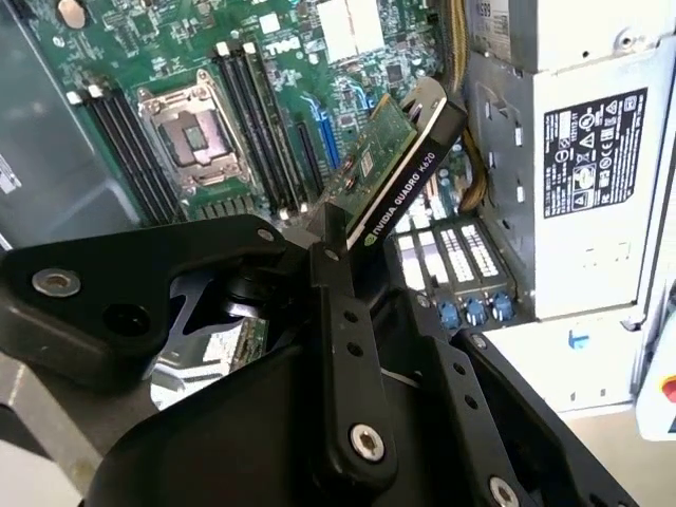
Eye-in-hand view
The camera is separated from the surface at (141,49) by 334 mm.
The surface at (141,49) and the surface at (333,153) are 177 mm apart.
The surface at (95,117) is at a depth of 360 mm.
